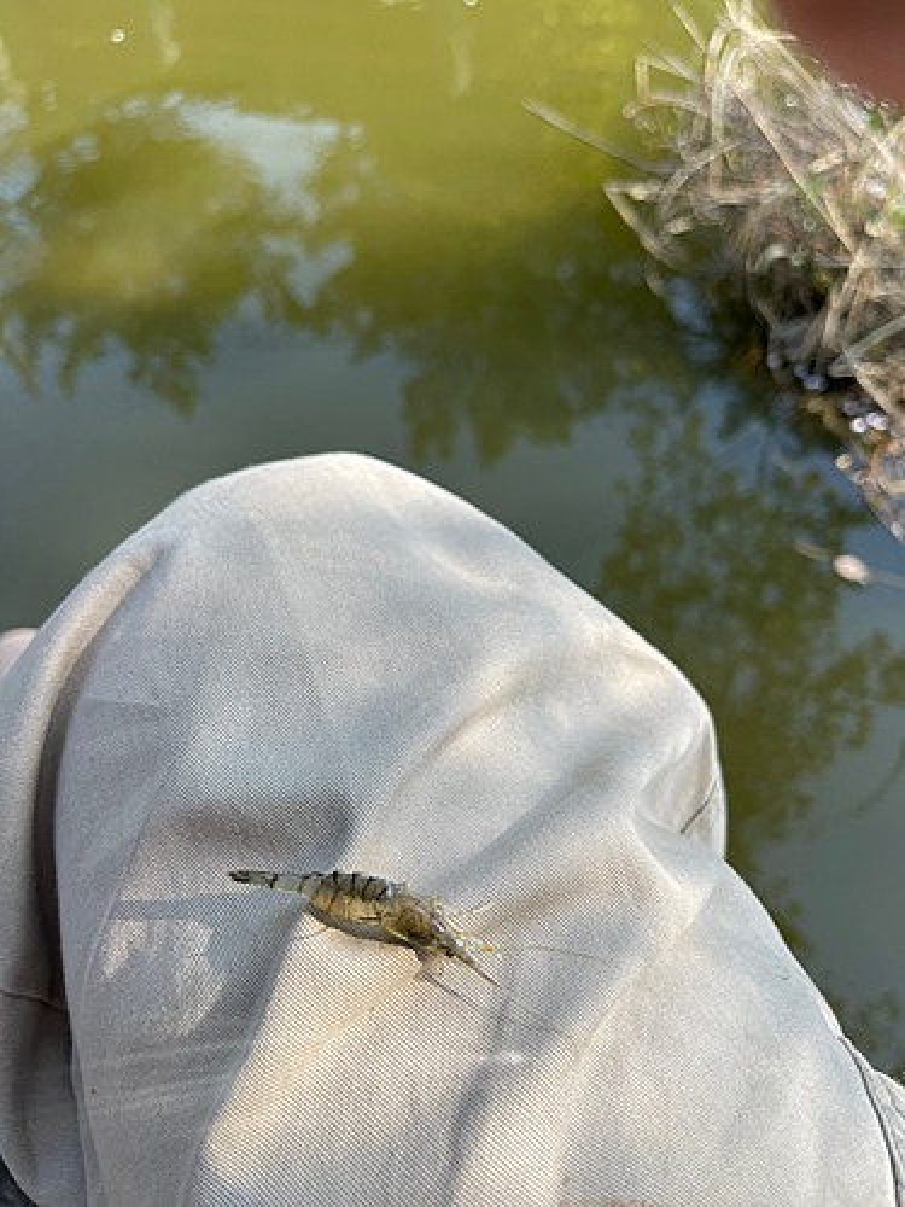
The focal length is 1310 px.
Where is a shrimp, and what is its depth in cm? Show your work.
Position in the image: (387, 916)
Opposite edges: (228, 872), (575, 1044)
Size in pixels = √((575 − 228)² + (1044 − 872)²) = 387 px
Actual size ≈ 7.5 cm
Distance from the camera = focal length × actual size ÷ size in pixels = 1310 × 7.5 ÷ 387 = 25.4 cm
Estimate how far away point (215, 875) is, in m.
0.264
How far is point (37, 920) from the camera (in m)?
0.293
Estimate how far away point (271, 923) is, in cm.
25.6
